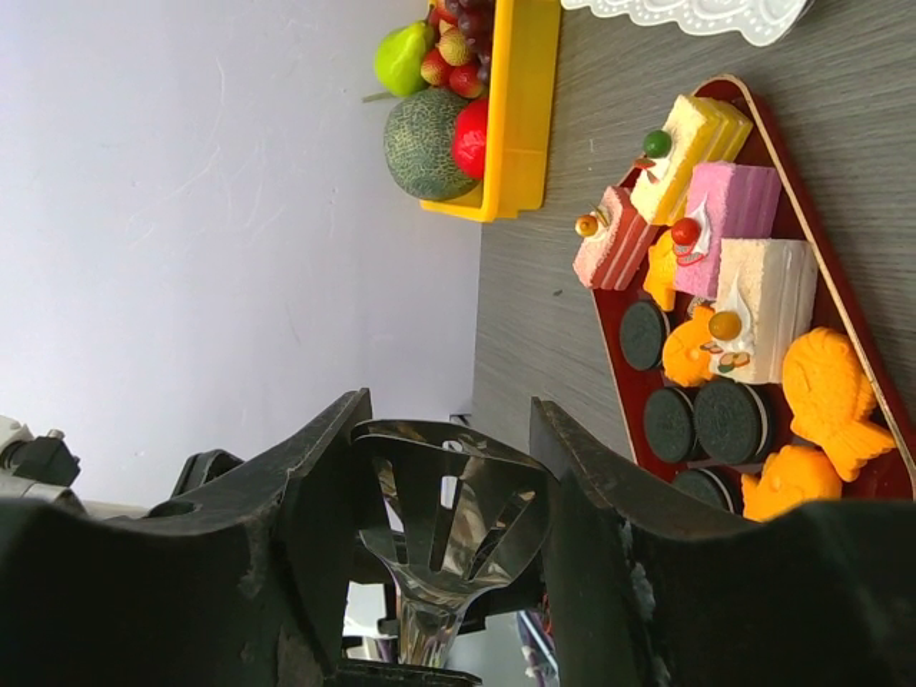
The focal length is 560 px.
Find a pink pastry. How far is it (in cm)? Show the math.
Pixel: (733, 199)
Edge pixels: (707, 298), (736, 165)
Span in the image = √((736 - 707)² + (298 - 165)²) = 136 px
Physical span ≈ 6.3 cm
Depth = focal length × physical span / span in the image = 560 × 6.3 / 136 = 25.9 cm
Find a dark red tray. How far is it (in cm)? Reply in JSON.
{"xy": [889, 475], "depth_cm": 22.1}
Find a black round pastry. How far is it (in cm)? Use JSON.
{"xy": [733, 421], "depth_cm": 28.6}
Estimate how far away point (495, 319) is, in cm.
64.0
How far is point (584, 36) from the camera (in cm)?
44.5
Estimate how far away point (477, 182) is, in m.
0.61
